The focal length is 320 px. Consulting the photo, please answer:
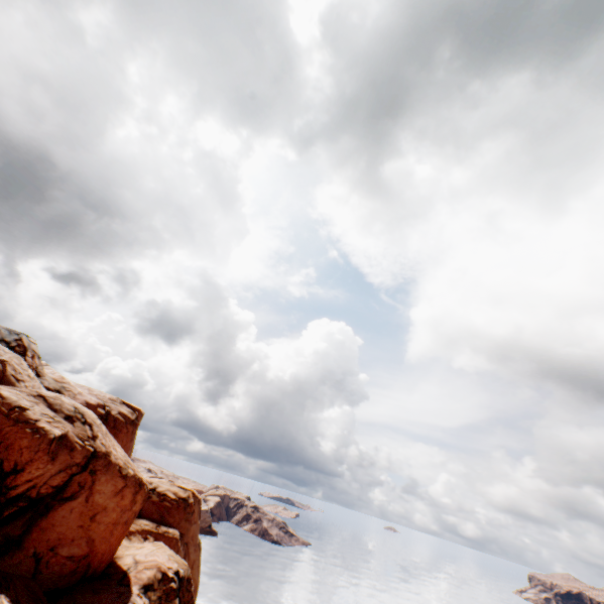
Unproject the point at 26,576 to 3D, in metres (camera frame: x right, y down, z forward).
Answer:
(-17.85, 17.82, 19.94)

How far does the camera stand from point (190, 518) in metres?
47.2

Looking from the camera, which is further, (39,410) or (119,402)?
(119,402)

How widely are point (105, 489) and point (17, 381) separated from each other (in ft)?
37.9

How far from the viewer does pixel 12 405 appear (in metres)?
22.8

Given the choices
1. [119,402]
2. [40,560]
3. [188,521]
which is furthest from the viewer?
[188,521]

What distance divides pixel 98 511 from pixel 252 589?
2692 inches

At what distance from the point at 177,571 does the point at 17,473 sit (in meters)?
17.6

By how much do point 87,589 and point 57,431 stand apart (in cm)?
1284

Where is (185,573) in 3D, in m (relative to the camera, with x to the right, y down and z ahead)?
(-11.24, 26.00, 29.73)

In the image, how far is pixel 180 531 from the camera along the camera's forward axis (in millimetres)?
44418

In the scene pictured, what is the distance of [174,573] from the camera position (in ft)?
93.7

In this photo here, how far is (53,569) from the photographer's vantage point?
23.2 metres

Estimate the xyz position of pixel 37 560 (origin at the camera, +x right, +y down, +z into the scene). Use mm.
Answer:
(-19346, 18943, 22567)

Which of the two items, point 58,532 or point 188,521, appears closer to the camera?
point 58,532

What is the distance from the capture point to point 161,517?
43.3m

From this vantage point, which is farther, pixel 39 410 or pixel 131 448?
pixel 131 448

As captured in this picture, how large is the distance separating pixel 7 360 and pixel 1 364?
1.02 metres

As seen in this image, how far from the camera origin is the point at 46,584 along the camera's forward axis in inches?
902

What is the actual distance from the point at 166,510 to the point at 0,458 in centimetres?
3031

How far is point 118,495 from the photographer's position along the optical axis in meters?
28.0

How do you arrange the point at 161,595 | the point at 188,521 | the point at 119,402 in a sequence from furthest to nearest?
the point at 188,521, the point at 119,402, the point at 161,595

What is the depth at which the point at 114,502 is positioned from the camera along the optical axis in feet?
90.4
